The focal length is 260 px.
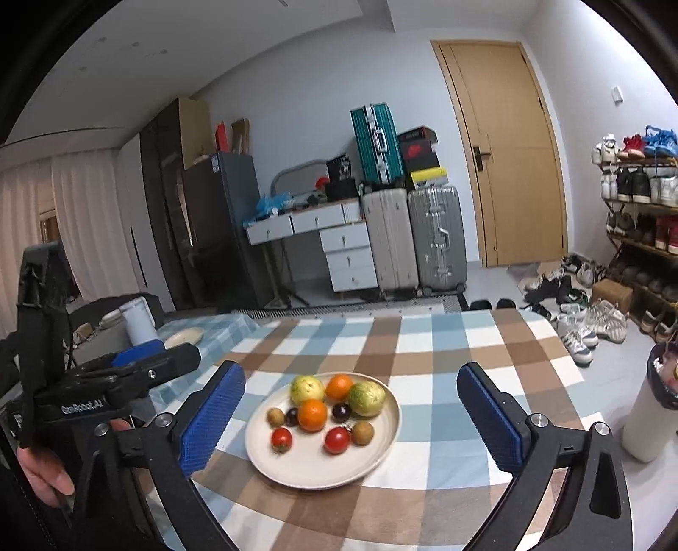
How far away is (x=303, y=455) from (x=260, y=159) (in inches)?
101.52

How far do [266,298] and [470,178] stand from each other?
6.778 ft

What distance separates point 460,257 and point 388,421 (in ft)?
5.160

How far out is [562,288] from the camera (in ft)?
3.910

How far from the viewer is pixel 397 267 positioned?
5.896 ft

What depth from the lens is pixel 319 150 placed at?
205.3 cm

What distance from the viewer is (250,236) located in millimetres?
1948

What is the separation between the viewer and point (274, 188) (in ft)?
7.265

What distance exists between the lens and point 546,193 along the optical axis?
5.549 ft

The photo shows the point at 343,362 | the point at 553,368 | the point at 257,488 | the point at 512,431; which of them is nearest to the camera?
the point at 512,431

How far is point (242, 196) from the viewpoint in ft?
6.666

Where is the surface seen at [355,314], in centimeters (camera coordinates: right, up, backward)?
(3.3, -14.3, -175.4)

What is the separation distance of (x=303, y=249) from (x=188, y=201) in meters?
1.233

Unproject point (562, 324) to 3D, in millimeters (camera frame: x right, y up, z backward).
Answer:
(936, -139, -861)

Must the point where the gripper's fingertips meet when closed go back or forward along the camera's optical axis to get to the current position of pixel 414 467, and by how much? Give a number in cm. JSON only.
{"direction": "forward", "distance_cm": 9.5}

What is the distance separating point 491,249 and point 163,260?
11.143 ft

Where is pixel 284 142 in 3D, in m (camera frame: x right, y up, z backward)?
(-0.624, 1.411, -2.087)

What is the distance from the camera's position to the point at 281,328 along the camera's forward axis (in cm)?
64.7

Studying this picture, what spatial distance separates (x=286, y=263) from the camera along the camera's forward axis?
244.6cm

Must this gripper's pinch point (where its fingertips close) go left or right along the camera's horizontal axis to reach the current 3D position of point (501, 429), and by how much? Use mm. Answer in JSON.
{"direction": "right", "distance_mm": 48}

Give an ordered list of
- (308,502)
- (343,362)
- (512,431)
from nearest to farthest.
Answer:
(512,431)
(308,502)
(343,362)

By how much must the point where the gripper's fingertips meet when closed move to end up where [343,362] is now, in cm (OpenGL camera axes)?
(-1.3, -8.6, -32.3)

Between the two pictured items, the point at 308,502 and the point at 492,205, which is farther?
the point at 492,205

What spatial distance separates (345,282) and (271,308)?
0.741 meters

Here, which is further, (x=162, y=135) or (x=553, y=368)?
(x=162, y=135)

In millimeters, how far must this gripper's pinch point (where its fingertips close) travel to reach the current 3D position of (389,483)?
182
